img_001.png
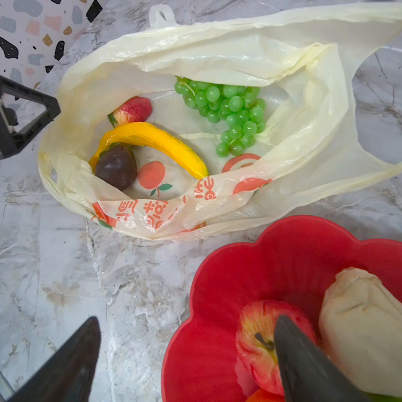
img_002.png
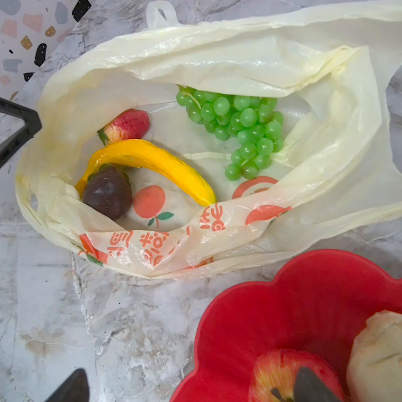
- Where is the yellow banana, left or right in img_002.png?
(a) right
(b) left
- (b) left
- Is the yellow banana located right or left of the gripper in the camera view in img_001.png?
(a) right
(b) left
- (b) left
